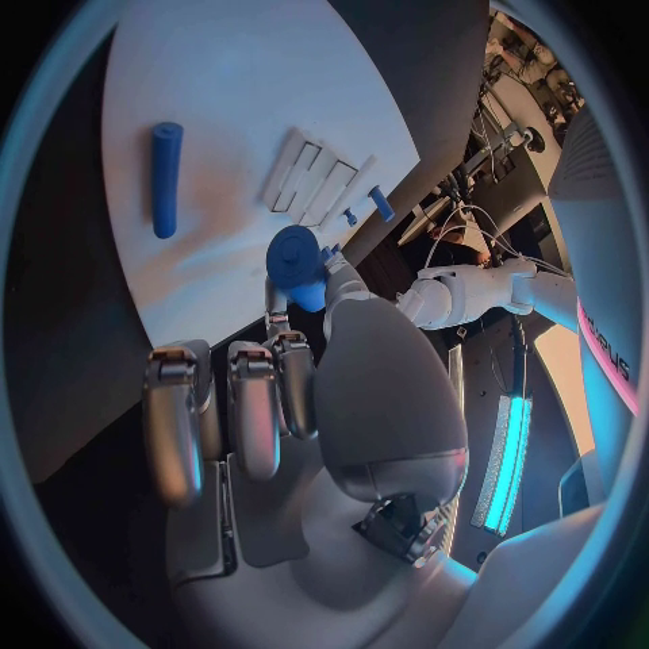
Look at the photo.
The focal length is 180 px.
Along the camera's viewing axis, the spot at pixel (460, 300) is 13 inches out.
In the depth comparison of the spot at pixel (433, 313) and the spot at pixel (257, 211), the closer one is the spot at pixel (257, 211).
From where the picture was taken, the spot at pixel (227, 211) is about 5 inches away.
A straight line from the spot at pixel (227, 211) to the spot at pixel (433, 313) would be 14 inches long.
